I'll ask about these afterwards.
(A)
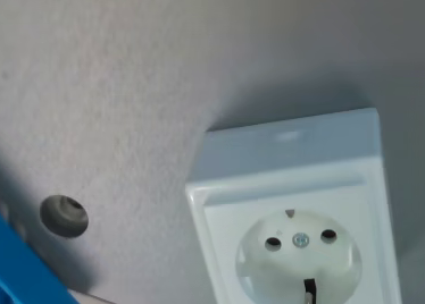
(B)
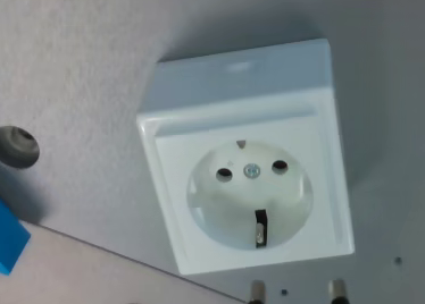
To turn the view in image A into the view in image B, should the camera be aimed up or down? down
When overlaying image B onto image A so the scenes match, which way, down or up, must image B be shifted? down
